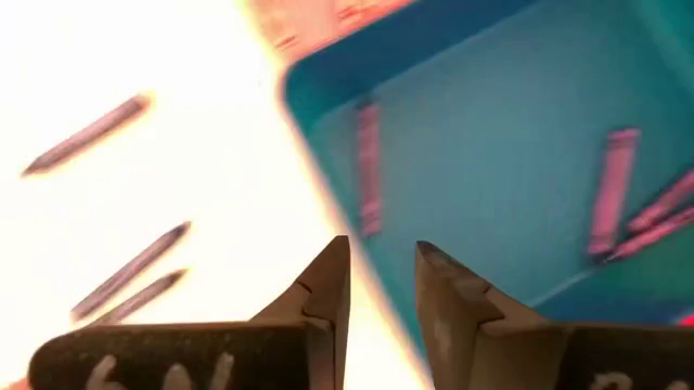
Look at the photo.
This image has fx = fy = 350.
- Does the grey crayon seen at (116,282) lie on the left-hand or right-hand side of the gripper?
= left
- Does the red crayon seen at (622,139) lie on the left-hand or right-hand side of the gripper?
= right
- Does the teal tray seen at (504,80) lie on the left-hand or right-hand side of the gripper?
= right
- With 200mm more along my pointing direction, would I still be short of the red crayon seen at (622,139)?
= no
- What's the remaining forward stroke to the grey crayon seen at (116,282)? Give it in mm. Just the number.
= 89
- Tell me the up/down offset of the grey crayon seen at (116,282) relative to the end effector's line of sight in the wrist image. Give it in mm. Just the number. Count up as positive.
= -71
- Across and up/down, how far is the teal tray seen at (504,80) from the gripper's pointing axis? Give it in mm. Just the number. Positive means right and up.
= [+90, +47]
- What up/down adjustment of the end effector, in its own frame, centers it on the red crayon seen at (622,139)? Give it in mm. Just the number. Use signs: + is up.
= +12
